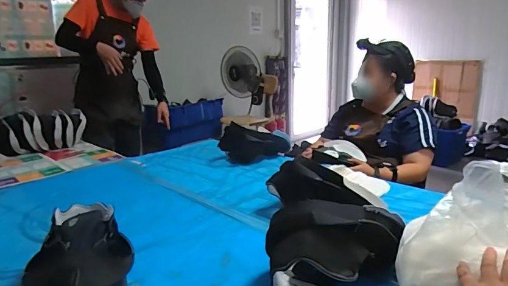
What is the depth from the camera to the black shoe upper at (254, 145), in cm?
137.8
